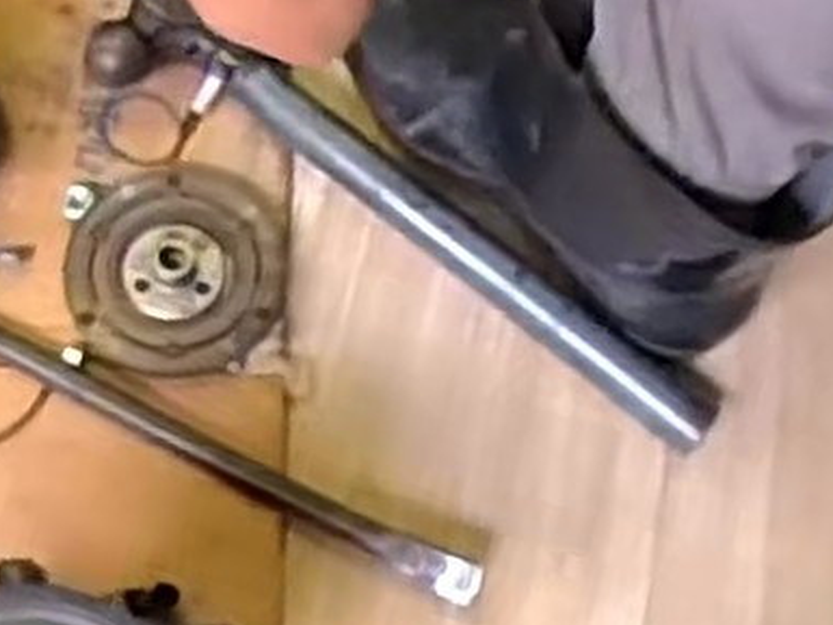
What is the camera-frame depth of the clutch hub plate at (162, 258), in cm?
74.0
